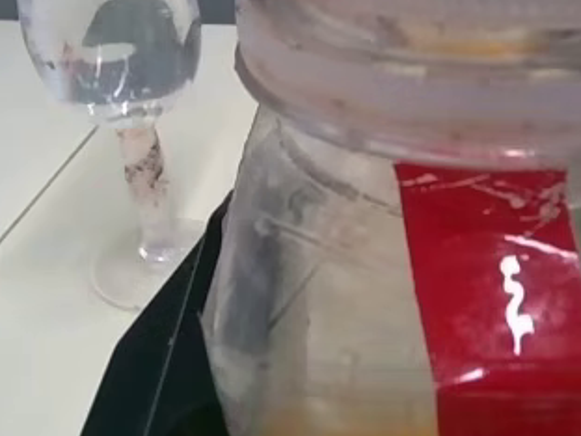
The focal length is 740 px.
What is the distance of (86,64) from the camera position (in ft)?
0.928

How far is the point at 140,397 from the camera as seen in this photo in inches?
2.58

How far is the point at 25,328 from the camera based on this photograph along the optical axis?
0.339 m

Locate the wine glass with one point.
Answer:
[123, 99]

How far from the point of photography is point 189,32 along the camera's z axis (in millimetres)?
293

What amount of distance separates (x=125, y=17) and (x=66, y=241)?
14.9cm

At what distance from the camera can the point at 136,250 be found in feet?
1.224

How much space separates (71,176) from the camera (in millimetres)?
431

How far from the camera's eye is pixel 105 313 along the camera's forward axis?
0.342m

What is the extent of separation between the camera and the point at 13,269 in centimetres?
37.2

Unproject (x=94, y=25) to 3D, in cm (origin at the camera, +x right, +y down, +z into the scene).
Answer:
(-7.2, -7.2, 27.4)

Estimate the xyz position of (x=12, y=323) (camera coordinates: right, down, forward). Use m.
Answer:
(-0.121, 0.045, 0.343)
